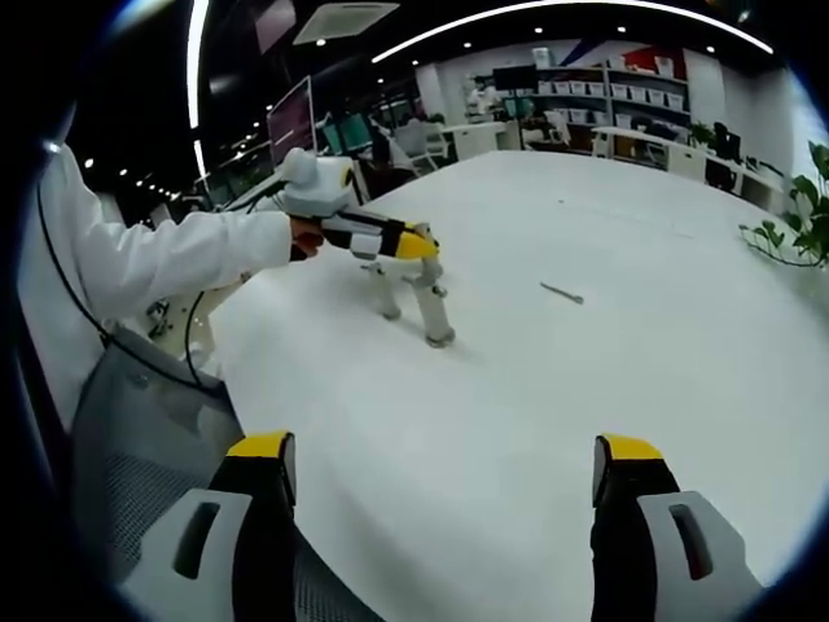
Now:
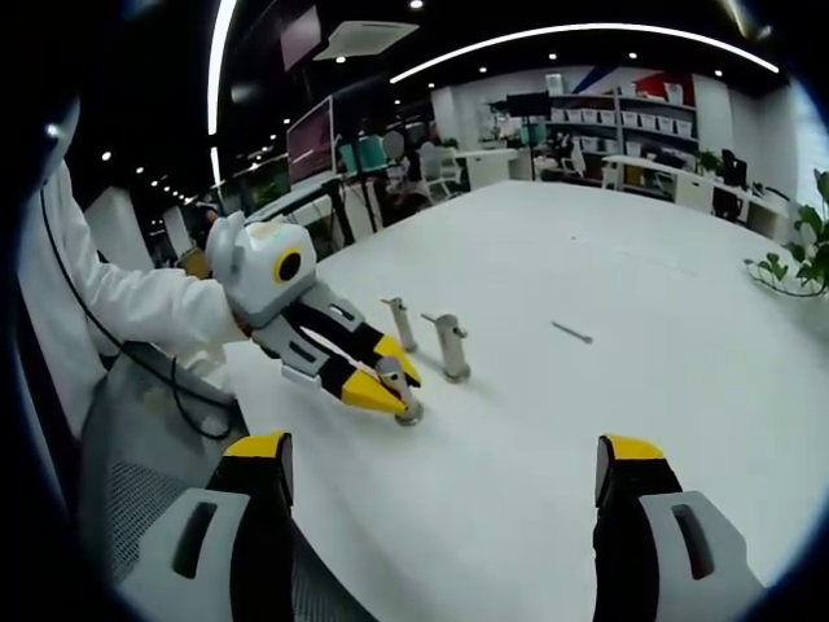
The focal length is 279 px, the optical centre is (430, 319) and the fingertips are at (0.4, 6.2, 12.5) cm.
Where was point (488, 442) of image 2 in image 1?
[475, 407]
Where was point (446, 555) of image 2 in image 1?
[435, 530]
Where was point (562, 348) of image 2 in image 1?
[551, 310]
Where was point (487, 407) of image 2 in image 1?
[472, 371]
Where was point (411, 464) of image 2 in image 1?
[396, 430]
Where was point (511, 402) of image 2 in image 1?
[497, 365]
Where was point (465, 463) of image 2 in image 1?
[451, 429]
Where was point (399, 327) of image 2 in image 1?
[379, 293]
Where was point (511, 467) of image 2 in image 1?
[498, 434]
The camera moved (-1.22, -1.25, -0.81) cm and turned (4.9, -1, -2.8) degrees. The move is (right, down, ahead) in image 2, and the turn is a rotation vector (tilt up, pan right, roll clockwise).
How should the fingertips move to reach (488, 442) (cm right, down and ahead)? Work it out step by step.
Same point in image 1: (475, 407)
Lens distortion: too large to triangulate
Depth by eye ≈ 19.7 cm
Right of the camera ≈ 4.5 cm
Down from the camera ≈ 9.5 cm
From the fingertips = (right, down, depth) − fingertips = (4.5, 9.5, 19.7) − (0.4, 6.2, 12.5) = (4.1, 3.3, 7.2) cm
Would the fingertips close on that exact spot? no
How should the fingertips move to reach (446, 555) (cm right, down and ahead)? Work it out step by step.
Same point in image 1: (435, 530)
Lens distortion: too large to triangulate
Depth by eye ≈ 13.1 cm
Right of the camera ≈ 1.0 cm
Down from the camera ≈ 15.2 cm
From the fingertips = (right, down, depth) − fingertips = (1.0, 15.2, 13.1) − (0.4, 6.2, 12.5) = (0.6, 9.0, 0.6) cm
Would the fingertips close on that exact spot? no
